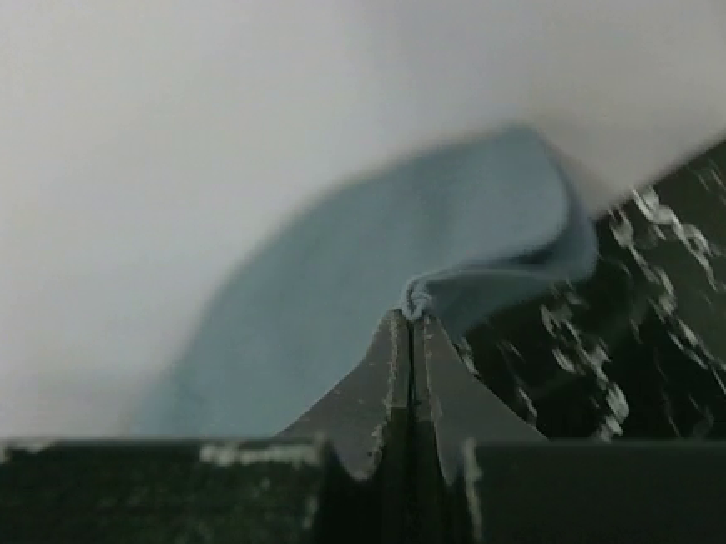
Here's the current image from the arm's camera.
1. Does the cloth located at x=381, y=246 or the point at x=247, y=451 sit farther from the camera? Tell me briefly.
The cloth located at x=381, y=246, I'd say.
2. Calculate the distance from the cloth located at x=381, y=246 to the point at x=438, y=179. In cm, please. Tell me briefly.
Roughly 8.4 cm.
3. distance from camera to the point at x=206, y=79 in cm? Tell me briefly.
I'd estimate 52.4 cm.
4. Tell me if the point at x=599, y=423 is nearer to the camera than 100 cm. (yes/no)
Yes.
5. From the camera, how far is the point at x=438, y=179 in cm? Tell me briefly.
About 61.9 cm.
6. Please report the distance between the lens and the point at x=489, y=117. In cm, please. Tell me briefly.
About 59.7 cm.
